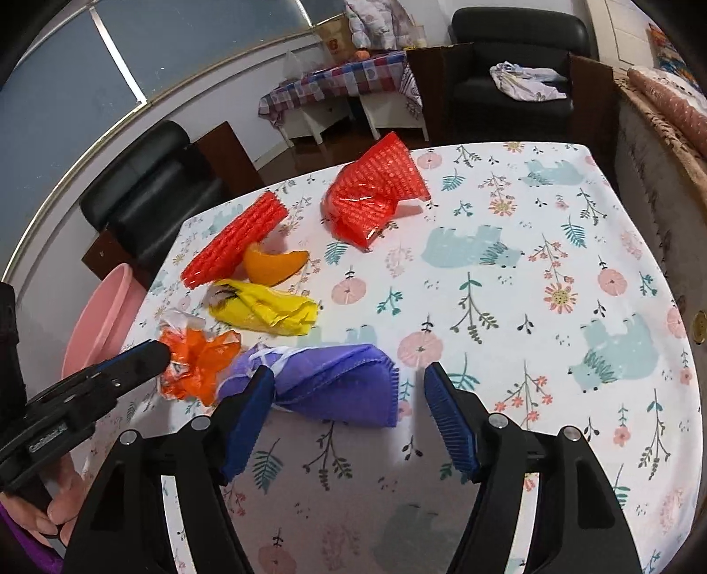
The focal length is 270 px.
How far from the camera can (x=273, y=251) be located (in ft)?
0.749

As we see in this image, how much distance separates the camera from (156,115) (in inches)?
42.43

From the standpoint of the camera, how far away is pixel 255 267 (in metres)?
0.186

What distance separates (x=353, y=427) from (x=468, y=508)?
0.221 feet

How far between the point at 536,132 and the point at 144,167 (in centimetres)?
195.2

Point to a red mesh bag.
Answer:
(376, 194)

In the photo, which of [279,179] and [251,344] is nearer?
[251,344]

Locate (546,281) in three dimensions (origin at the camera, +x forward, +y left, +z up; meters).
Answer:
(0.126, -0.111, 0.010)

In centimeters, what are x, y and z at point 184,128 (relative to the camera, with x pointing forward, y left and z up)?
(129.3, 110.4, 113.8)

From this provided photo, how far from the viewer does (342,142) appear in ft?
5.319

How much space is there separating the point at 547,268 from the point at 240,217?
206 millimetres

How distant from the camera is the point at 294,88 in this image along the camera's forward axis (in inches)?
53.05

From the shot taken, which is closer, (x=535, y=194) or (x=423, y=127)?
(x=535, y=194)

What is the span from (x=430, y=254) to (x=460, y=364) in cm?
7.5

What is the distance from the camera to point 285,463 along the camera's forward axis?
0.119 metres

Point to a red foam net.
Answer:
[234, 241]

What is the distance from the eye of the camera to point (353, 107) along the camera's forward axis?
1760 mm

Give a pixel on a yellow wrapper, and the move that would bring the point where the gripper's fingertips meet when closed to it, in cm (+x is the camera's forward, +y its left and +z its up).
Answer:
(270, 309), offset (2.3, 4.8, 3.1)

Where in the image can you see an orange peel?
[274, 265]

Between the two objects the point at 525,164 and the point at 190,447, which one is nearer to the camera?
the point at 190,447

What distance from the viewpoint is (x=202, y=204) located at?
1.017m
